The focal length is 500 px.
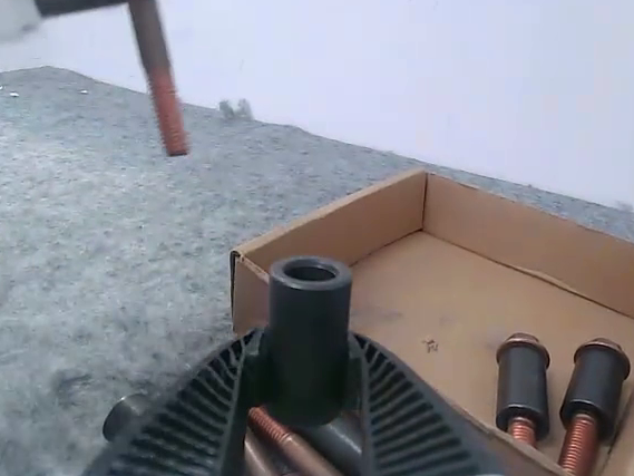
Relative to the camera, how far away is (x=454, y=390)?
0.674ft

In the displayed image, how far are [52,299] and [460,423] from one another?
217 mm

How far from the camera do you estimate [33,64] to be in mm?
664

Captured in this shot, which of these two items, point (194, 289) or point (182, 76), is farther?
point (182, 76)

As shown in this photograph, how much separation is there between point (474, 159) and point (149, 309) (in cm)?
29.4

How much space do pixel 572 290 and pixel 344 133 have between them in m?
0.27

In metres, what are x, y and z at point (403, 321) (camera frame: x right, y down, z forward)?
(0.042, 0.041, 0.242)

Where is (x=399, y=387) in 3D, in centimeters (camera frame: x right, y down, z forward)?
(1.6, 2.9, 9.7)

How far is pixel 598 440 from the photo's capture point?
17.6 cm

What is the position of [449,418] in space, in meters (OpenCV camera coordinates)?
(0.023, 0.032, 0.087)

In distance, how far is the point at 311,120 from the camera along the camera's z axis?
0.48 m

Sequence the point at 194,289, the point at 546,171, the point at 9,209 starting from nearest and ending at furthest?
the point at 194,289 < the point at 9,209 < the point at 546,171

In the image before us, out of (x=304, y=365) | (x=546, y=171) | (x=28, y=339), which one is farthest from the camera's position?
(x=546, y=171)

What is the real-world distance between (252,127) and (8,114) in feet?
0.74

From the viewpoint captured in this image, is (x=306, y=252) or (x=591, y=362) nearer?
(x=591, y=362)

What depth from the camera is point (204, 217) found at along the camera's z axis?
32.4 cm

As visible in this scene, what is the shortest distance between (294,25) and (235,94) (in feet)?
0.33

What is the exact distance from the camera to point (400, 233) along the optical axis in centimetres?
30.4

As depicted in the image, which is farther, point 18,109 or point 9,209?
point 18,109

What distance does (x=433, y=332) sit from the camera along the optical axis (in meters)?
0.23

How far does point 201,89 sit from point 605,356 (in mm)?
465

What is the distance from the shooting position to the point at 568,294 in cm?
26.6

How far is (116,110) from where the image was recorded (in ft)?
1.68
